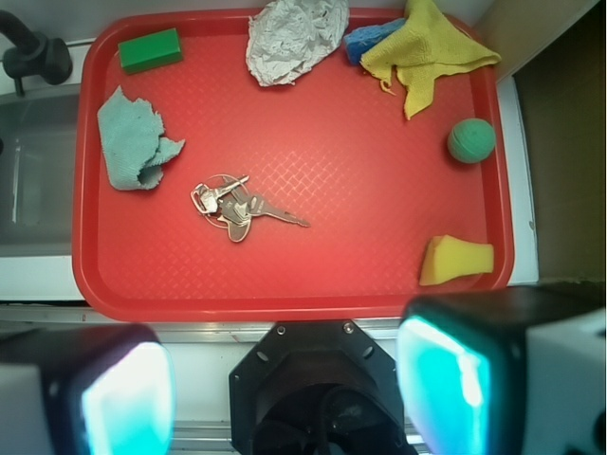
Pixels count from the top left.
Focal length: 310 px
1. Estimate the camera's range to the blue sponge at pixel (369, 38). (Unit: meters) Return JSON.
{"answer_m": 0.284}
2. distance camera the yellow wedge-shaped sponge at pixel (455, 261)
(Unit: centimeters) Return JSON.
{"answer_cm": 28.3}
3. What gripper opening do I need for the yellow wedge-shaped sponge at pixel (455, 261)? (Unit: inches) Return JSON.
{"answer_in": 1.5}
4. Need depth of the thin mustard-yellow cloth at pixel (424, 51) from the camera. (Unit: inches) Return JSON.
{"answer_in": 10.8}
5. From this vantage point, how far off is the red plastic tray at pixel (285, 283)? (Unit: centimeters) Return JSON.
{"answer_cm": 29.8}
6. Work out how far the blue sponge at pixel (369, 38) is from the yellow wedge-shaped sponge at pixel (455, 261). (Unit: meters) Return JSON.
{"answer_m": 0.223}
